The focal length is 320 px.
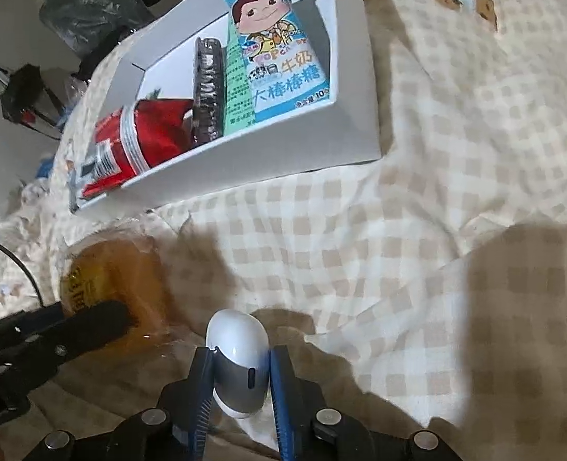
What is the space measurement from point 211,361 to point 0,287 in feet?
1.883

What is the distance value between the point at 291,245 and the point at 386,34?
131 millimetres

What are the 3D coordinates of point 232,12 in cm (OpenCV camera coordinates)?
(-2.4, -12.9, 15.4)

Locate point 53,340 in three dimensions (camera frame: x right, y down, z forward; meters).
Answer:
(-0.096, 0.044, 0.104)

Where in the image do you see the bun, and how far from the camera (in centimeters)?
(114, 287), 13.9 centimeters

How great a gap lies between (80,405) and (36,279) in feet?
1.099

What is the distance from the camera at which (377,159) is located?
0.121 metres

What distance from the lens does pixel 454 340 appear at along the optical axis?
0.078m

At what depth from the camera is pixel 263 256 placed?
0.153 m

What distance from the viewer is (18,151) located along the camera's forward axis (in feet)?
3.956

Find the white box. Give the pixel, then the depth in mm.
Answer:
(358, 74), 114 mm

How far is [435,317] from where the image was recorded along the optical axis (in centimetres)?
8.6

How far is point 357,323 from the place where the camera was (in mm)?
111

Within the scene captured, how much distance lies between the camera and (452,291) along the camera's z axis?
3.38 inches

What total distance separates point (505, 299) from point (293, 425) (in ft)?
0.223

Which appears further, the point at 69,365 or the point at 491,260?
the point at 69,365

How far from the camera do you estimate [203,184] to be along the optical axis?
166mm

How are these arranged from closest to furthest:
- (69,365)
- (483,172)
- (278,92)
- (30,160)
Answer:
1. (483,172)
2. (278,92)
3. (69,365)
4. (30,160)

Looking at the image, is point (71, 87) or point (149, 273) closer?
point (149, 273)
